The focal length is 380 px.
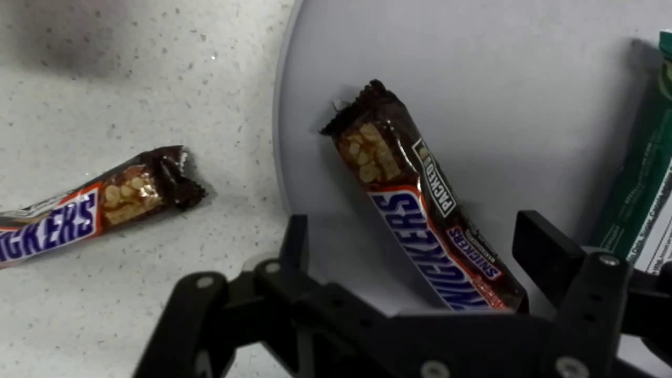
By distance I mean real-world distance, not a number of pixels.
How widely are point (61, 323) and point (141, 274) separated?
0.065 meters

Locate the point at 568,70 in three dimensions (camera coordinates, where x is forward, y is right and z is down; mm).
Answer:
(163, 98, -49)

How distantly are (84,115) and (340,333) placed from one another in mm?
182

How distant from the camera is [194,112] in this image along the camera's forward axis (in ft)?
0.611

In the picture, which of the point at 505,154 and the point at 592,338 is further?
the point at 505,154

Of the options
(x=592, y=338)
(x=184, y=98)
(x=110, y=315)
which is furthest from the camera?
(x=110, y=315)

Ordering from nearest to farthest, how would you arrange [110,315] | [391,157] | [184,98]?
[391,157]
[184,98]
[110,315]

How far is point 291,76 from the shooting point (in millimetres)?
166

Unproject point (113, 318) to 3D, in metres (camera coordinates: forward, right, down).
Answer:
(0.224, -0.132, 0.079)

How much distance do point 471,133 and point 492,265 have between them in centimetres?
6.1

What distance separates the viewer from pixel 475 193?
0.182 meters

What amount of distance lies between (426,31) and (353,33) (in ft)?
0.103

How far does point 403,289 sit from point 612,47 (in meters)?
0.142

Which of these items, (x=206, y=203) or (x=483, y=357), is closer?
(x=483, y=357)

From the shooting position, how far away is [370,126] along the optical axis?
156 mm

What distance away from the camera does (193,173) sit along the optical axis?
0.195m

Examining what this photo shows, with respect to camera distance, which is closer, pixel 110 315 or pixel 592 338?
pixel 592 338

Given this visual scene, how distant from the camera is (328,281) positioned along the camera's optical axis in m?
0.190

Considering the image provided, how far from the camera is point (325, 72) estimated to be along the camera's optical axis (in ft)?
0.552

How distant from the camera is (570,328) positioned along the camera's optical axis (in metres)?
0.079

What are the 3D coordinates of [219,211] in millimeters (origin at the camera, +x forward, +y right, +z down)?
(199, -62, 14)

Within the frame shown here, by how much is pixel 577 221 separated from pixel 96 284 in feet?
0.841

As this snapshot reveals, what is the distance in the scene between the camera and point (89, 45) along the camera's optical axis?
7.16 inches
